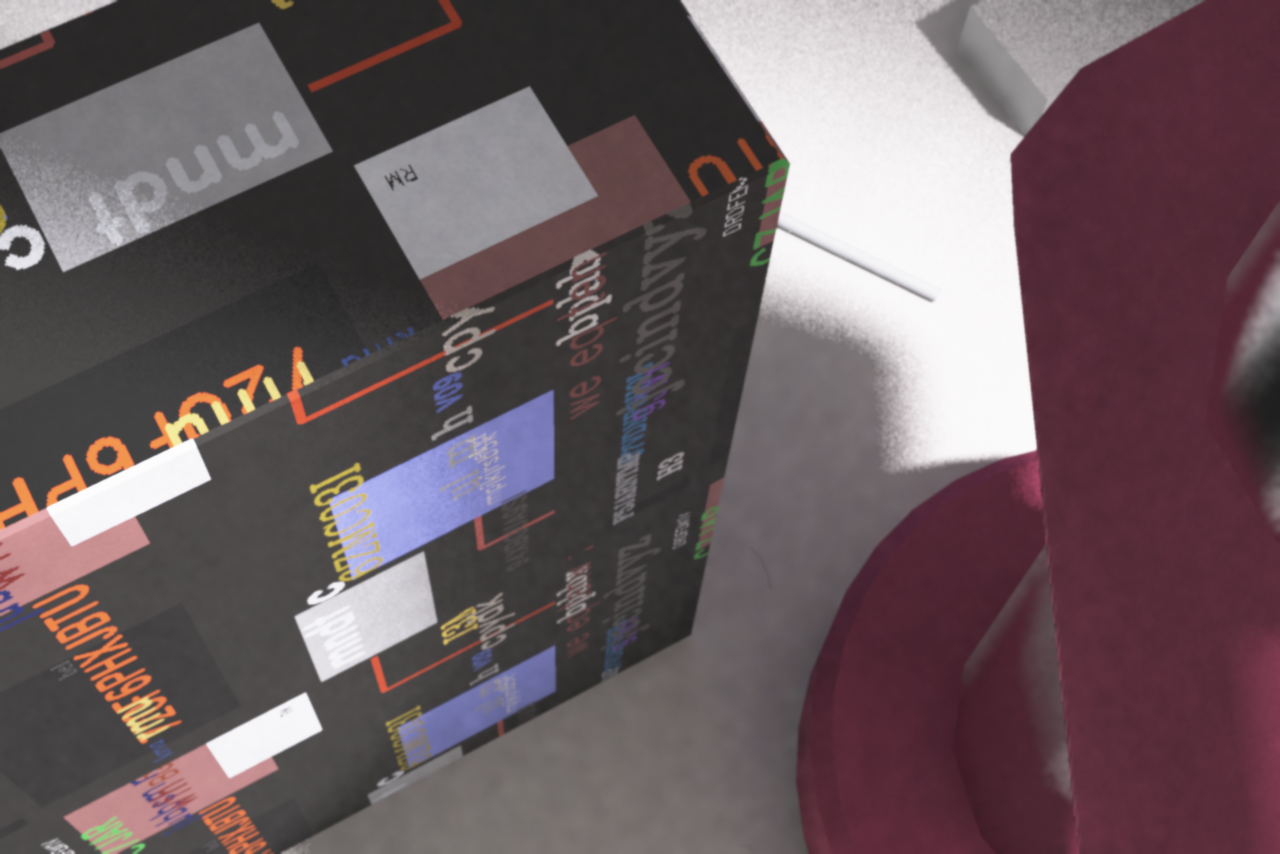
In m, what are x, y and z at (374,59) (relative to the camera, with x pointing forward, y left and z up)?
(0.259, 0.035, 0.049)

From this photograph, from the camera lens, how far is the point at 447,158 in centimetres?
25.3

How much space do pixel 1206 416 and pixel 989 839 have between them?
0.171m

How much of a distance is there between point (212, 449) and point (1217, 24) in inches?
5.63

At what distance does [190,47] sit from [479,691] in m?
0.175

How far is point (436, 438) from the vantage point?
273 millimetres

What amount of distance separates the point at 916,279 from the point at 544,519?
186 millimetres

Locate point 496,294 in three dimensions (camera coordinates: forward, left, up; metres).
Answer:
(0.246, 0.018, 0.017)

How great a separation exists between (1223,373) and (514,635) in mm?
171

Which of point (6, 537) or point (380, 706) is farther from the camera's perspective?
point (380, 706)

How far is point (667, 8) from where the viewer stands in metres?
0.264

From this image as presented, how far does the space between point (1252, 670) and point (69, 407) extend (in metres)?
0.146

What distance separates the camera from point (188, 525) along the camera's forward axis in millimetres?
255

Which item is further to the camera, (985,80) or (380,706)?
(985,80)

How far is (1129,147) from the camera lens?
0.267 meters

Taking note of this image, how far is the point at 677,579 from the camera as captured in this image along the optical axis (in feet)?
1.317

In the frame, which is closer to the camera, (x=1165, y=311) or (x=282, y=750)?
(x=1165, y=311)

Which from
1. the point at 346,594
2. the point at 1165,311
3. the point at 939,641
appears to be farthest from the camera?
the point at 939,641

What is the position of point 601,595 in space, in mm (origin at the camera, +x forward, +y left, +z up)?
(383, 8, -33)

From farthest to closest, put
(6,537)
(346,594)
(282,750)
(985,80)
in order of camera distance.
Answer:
1. (985,80)
2. (282,750)
3. (346,594)
4. (6,537)

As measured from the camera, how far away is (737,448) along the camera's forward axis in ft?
1.534

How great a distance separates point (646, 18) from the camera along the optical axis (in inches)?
10.35

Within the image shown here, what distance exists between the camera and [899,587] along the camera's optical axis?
0.418m
